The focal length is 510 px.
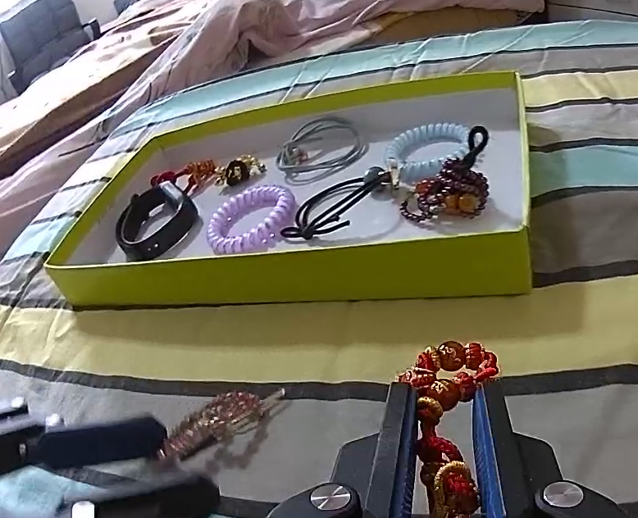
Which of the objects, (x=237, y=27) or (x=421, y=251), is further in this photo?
(x=237, y=27)

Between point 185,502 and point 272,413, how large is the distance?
0.05m

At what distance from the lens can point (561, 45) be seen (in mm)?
353

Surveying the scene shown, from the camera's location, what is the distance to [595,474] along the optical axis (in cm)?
12.6

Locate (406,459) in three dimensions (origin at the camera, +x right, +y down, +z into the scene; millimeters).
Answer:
(15, 38, 89)

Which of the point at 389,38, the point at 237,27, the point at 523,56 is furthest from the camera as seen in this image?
the point at 389,38

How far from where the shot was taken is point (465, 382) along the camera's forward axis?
4.54 inches

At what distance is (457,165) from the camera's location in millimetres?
224

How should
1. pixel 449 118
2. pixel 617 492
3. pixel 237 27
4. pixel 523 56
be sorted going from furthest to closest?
pixel 237 27
pixel 523 56
pixel 449 118
pixel 617 492

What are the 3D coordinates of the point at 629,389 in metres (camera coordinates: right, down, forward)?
(0.101, 0.044, 0.141)

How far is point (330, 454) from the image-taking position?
0.17 metres

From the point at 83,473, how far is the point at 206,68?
758mm

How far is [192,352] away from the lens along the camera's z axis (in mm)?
232

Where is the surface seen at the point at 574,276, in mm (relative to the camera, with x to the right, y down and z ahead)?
(102, 7, 184)

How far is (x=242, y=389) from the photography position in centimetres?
20.5

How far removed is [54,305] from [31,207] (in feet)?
1.63

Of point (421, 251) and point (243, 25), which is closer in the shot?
point (421, 251)

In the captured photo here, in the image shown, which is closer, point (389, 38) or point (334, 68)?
point (334, 68)

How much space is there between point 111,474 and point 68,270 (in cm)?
12.6

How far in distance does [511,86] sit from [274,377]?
21.0 centimetres

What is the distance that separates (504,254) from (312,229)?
0.343 ft

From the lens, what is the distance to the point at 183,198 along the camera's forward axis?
11.97 inches

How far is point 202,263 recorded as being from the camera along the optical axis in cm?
22.6
